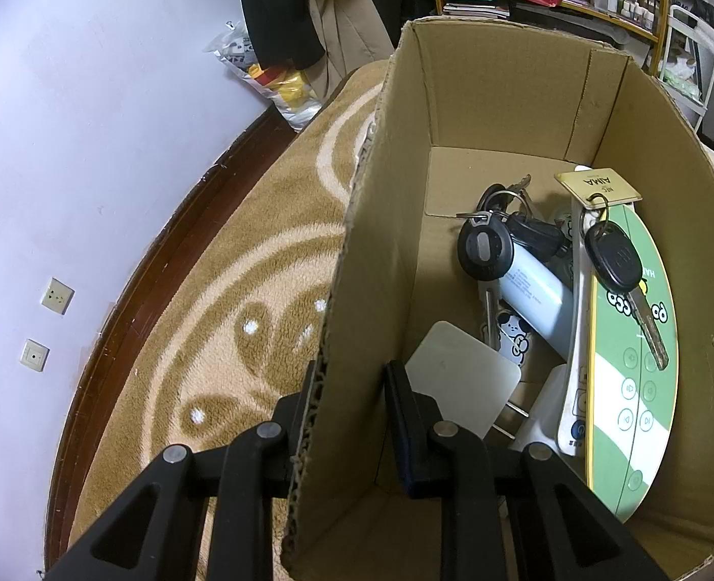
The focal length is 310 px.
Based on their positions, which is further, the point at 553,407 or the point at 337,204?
the point at 337,204

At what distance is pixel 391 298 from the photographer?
0.123m

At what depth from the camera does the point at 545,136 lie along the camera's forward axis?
17.5cm

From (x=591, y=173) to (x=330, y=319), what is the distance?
15.9 cm

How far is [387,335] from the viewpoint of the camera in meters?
0.121

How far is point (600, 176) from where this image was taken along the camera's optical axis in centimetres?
12.2

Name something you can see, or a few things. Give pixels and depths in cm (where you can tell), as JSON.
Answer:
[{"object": "green remote", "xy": [628, 380]}, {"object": "white bottle", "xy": [532, 294], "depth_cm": 13.1}, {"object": "cardboard box", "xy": [380, 263], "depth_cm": 10.4}]

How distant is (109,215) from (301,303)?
0.842 m

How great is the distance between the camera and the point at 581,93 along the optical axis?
131 mm

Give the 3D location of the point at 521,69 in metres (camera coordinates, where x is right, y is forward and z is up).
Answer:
(0.101, 0.135, 0.135)

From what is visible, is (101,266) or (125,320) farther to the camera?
(125,320)

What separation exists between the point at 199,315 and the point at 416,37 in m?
0.249

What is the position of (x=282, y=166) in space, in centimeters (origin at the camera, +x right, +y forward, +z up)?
(-7.5, 28.9, 12.4)

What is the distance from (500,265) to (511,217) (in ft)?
0.082

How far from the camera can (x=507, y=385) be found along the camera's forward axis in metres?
0.124

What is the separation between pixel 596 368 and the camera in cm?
8.8

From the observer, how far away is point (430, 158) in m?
0.214

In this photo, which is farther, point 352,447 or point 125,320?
point 125,320
